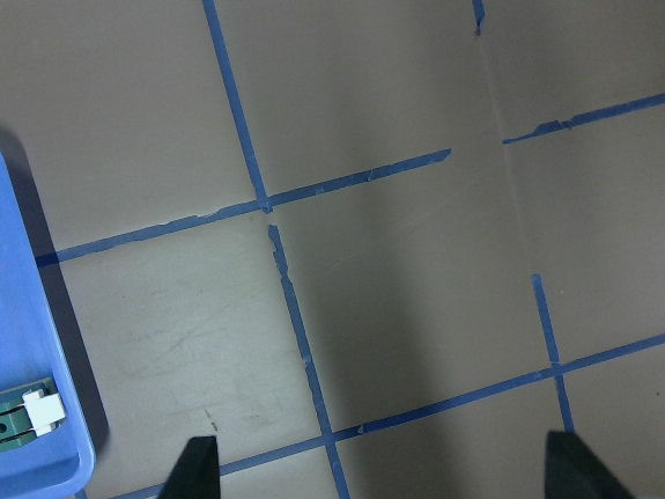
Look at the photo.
Please verify whether the lens is less than 1300 mm from point 340,263.
Yes.
How far does point 357,389 lie from the point of view of this shot (mm)?
524
Can you tell how far point 517,210 is from the camera (mm)?
523
the depth at point 489,428 (mm)?
540
Estimate the camera's range to point 421,411. (in mm)
532
What's the as-the-crow-flies distance from point 511,337 to point 489,428 (mm)?
96
Guess how far point 511,337 is from the lens. (in mm)
534
Can you tell how far point 463,85 is from the camera (mm)?
508
